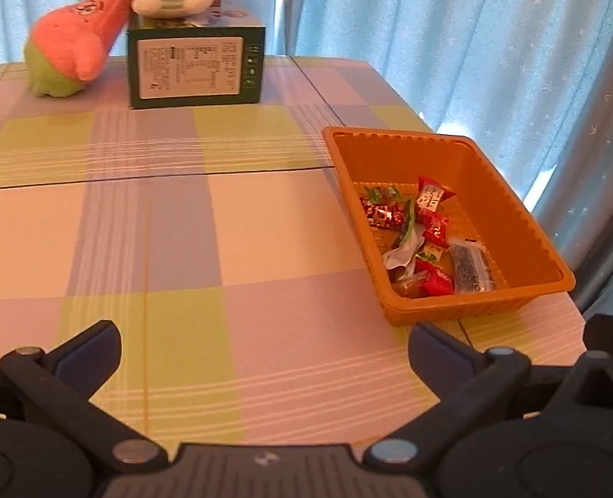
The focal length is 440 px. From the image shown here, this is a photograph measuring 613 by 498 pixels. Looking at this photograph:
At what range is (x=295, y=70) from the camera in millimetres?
798

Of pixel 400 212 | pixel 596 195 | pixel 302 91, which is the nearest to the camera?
pixel 400 212

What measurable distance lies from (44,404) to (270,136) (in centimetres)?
56.7

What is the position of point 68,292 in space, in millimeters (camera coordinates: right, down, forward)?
(-218, 43, 366)

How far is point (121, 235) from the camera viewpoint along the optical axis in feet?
1.407

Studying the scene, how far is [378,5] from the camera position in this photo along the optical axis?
0.850 meters

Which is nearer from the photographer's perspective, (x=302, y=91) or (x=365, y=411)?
(x=365, y=411)

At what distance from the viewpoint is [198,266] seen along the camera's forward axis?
42.0 cm

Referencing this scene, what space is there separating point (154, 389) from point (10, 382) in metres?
0.264

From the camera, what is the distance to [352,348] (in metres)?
0.380

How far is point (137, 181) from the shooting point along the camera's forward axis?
0.491 m

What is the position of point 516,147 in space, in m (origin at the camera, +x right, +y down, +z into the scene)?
(0.555, -0.254, 1.049)

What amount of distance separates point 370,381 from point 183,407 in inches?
6.06

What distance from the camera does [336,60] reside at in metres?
0.878

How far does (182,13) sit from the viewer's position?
560 mm

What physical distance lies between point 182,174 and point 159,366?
0.260 metres

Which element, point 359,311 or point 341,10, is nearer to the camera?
point 359,311

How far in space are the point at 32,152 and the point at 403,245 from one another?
1.575ft

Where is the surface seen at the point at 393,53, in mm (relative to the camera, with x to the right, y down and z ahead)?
(209, -444, 938)

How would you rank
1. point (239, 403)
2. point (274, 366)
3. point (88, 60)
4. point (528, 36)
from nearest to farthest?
point (239, 403) → point (274, 366) → point (88, 60) → point (528, 36)

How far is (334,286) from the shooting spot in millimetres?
430

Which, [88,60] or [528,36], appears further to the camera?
[528,36]

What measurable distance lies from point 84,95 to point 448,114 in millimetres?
844
